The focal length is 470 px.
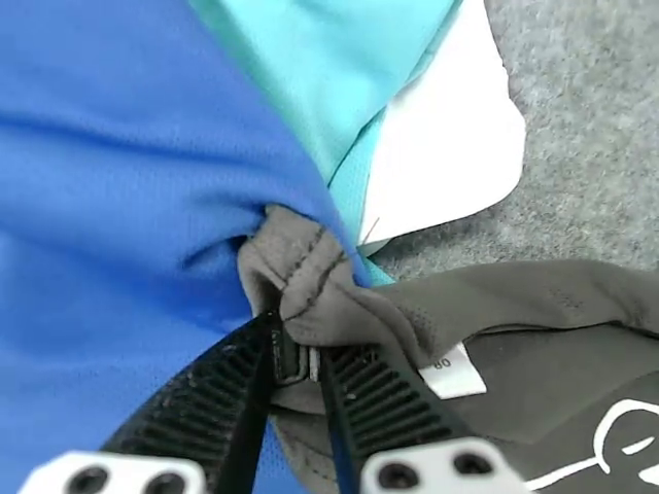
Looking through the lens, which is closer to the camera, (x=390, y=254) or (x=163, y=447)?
(x=163, y=447)

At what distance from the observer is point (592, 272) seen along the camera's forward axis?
13.5cm

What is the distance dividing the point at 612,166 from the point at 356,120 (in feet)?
0.276

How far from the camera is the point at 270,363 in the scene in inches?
4.51

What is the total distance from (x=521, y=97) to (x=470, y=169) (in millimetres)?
34

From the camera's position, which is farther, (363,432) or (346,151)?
(346,151)

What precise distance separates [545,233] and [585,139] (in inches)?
1.18

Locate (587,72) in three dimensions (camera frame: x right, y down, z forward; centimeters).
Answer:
(7.9, -4.9, 13.8)

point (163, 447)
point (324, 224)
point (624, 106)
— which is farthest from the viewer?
point (624, 106)

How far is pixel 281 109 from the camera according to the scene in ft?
0.374

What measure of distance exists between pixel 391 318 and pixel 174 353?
6.0cm

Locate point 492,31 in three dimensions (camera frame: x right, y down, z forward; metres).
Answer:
(0.050, -0.060, 0.135)

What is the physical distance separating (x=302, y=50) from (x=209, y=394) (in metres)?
0.081

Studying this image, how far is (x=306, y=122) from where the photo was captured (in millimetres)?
115

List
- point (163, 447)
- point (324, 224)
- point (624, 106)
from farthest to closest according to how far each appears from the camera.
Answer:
point (624, 106) > point (324, 224) > point (163, 447)

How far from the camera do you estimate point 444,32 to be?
11.9cm

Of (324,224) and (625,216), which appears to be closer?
(324,224)

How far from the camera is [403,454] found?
0.250 feet

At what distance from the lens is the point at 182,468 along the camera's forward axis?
73 millimetres

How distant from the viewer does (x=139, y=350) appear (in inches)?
5.06

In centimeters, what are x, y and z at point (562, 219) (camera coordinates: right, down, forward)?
(7.6, -0.7, 14.6)

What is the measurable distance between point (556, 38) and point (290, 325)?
0.366 ft

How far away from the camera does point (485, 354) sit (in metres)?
0.140
